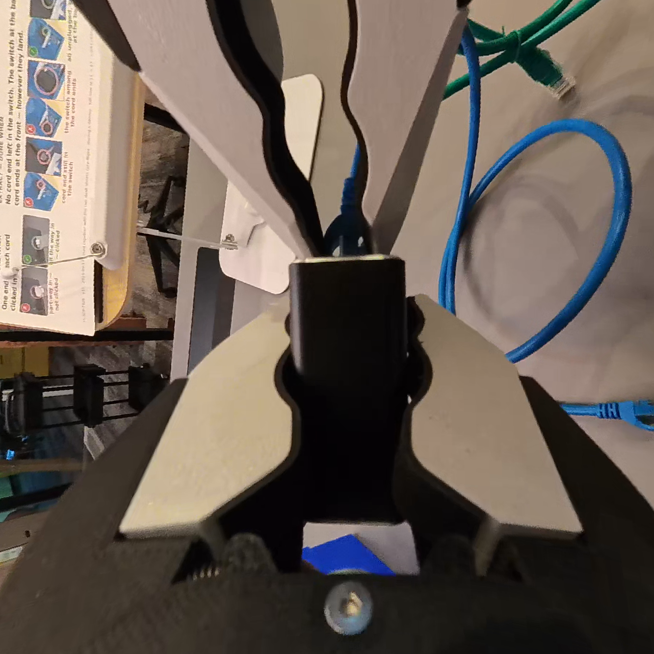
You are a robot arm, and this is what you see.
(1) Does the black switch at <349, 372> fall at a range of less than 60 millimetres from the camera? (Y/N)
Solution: N
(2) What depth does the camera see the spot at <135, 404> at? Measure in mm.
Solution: Roughly 2605 millimetres.
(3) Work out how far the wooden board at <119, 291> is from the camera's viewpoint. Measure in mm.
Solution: That's 356 millimetres.
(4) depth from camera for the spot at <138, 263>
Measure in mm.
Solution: The depth is 2917 millimetres.
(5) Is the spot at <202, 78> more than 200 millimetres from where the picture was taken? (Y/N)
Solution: N
